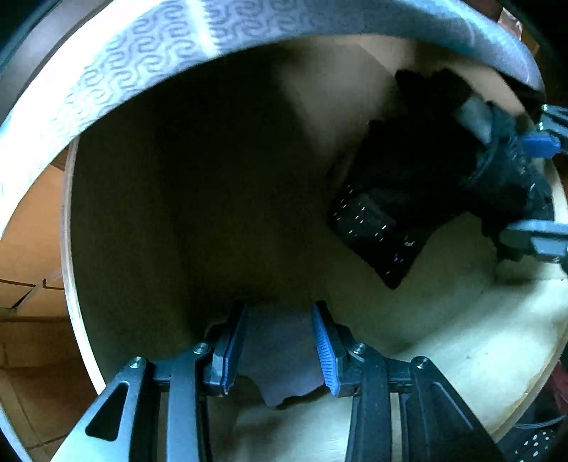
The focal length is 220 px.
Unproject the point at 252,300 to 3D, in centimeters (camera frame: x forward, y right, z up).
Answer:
(14.1, -1.8, -3.5)

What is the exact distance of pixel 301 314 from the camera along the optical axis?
14.1 cm

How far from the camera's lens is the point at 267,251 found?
0.14m

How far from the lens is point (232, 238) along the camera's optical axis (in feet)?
0.47

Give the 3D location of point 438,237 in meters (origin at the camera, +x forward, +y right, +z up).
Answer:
(0.149, 0.133, 0.007)

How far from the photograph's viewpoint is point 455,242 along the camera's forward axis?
0.15 metres

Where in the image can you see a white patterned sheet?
(142, 60)

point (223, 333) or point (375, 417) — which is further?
point (223, 333)

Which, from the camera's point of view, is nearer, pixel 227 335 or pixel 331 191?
pixel 227 335

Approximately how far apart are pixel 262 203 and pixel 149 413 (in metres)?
0.13

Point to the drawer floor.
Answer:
(462, 338)

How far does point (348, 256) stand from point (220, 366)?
113 mm

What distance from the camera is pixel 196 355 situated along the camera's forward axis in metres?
0.07

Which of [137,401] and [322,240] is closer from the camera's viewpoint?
[137,401]

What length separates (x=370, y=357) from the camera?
6.8cm

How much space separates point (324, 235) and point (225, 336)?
9.5cm

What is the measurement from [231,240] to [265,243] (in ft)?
0.07

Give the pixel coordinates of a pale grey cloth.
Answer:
(280, 373)

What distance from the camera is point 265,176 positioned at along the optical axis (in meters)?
0.14

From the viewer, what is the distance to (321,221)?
0.15 meters
